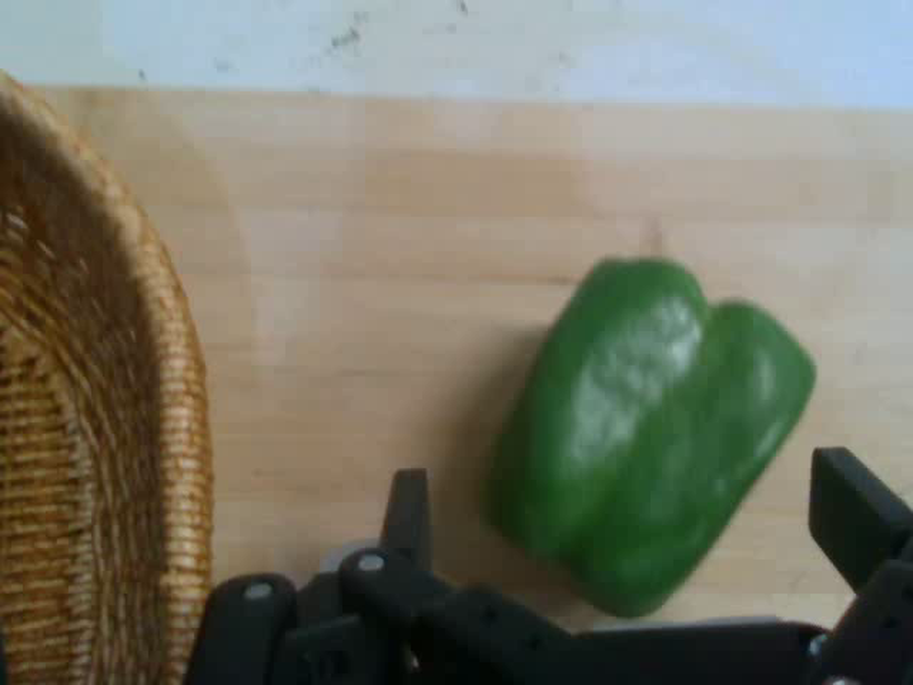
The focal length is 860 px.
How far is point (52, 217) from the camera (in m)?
0.236
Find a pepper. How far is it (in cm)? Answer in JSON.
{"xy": [649, 430], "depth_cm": 21.0}
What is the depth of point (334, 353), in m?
0.274
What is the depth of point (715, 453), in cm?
21.1
